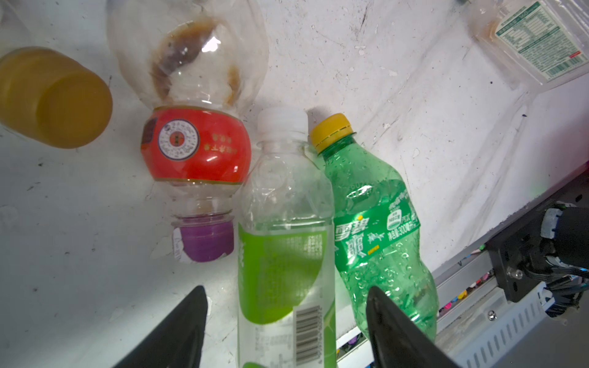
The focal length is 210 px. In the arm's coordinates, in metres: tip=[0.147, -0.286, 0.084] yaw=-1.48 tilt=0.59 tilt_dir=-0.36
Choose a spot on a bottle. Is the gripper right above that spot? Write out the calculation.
Bottle: at (283, 211)
Going straight down, the gripper lands at: (283, 293)
Offset right in the image ≈ 0.001 m
Offset up in the image ≈ 0.037 m
Image right, in the arm's axes = (cos(yaw), sin(yaw)) = (cos(-1.48), sin(-1.48)) = (0.091, -0.996)
Image up, in the arm's axes = (-sin(yaw), cos(yaw)) = (0.996, 0.091)
Move = offset right × image right + offset up × image up = 0.001 × (0.091, -0.996) + 0.037 × (0.996, 0.091) = (0.037, 0.002) m
Target = tip + move = (0.147, -0.286) + (0.037, 0.002) = (0.184, -0.284) m
Distance to move = √(0.037² + 0.002²) = 0.037 m
Lined up (within 0.02 m)? 0.037 ≥ 0.02, so no
